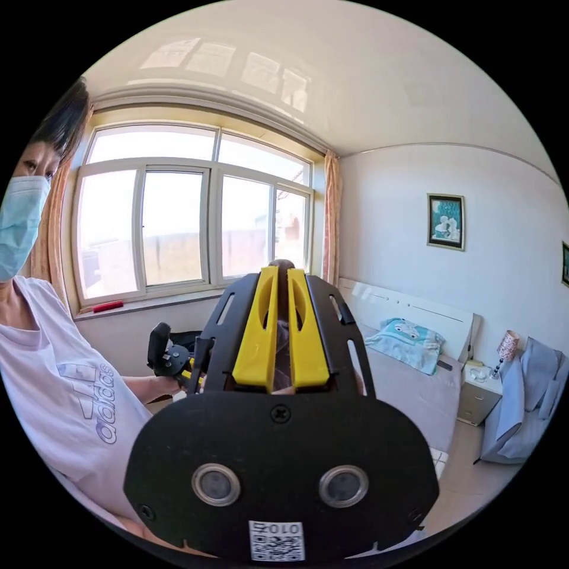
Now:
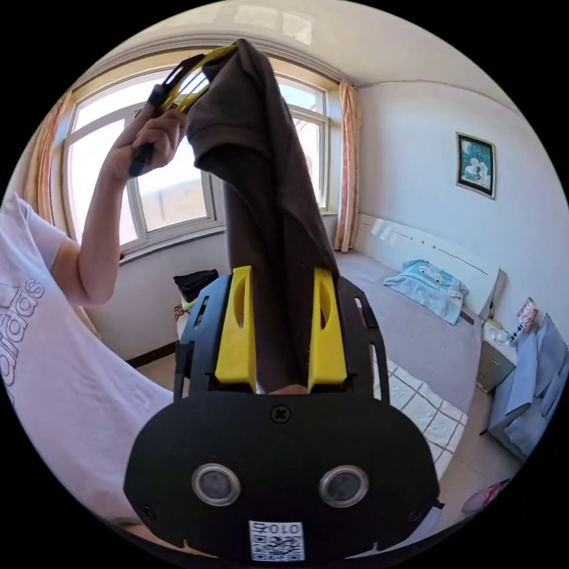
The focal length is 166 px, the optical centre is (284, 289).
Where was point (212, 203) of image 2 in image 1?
[207, 264]
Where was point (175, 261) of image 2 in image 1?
[171, 319]
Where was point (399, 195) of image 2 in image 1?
[375, 260]
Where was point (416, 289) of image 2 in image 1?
[393, 347]
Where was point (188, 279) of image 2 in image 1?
[182, 338]
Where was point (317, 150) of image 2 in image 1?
[303, 221]
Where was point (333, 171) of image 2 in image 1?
[317, 240]
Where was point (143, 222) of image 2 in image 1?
[143, 274]
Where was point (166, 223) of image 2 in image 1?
[163, 279]
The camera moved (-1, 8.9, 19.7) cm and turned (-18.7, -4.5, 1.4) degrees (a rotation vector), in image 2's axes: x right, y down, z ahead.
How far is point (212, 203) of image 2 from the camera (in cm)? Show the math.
Match in image 1: (207, 264)
Lens distortion: too large to triangulate
Depth by eye ≈ 144.7 cm
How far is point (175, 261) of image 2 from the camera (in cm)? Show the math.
Match in image 1: (171, 319)
Lens distortion: too large to triangulate
Depth by eye ≈ 128.3 cm
